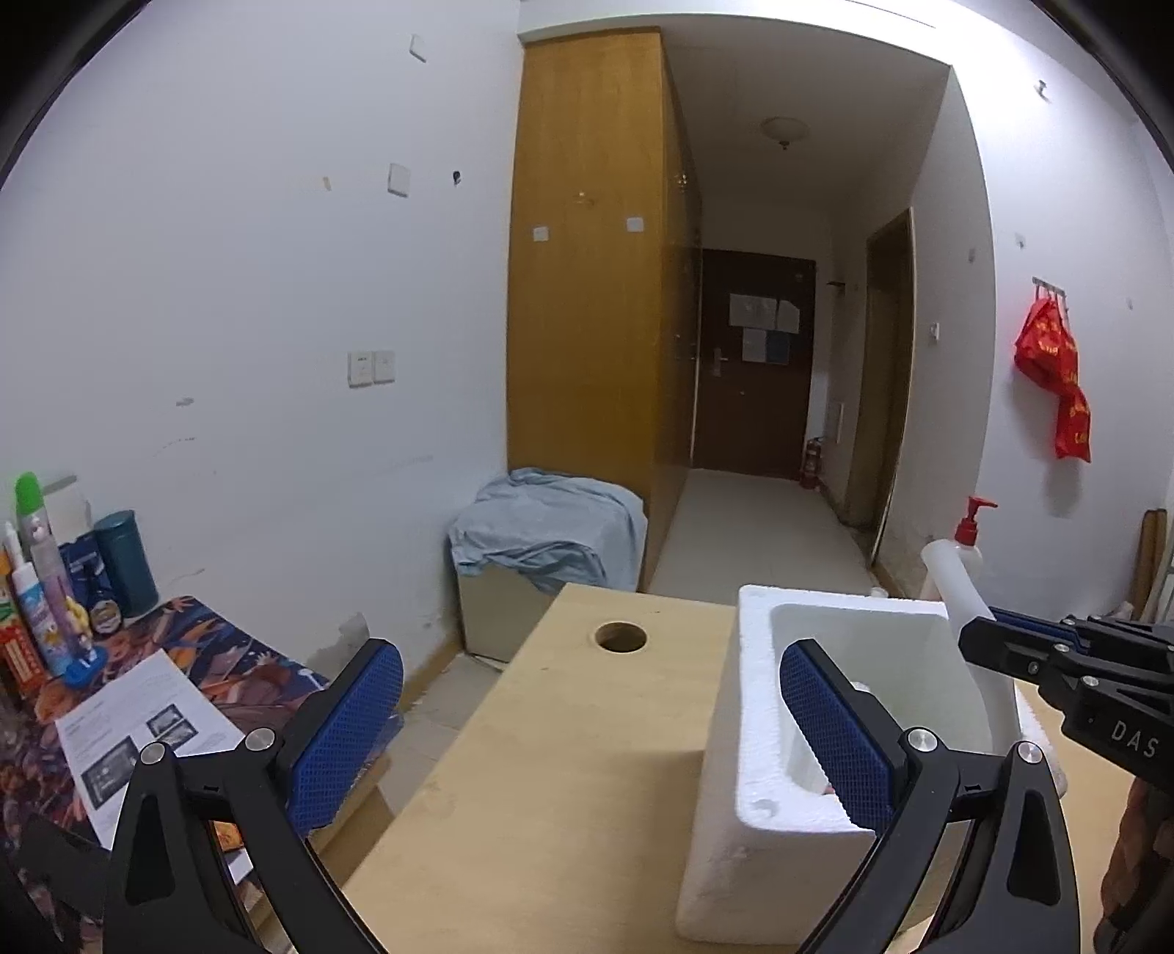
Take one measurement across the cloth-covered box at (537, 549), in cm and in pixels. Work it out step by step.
Actual span ≈ 71.4 cm
Endpoints: (459, 593), (636, 495)
Span in the image = √((636 - 459)² + (593 - 495)²) = 202 px
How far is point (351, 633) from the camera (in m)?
1.027
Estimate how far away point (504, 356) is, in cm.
166.2
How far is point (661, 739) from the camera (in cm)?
35.1
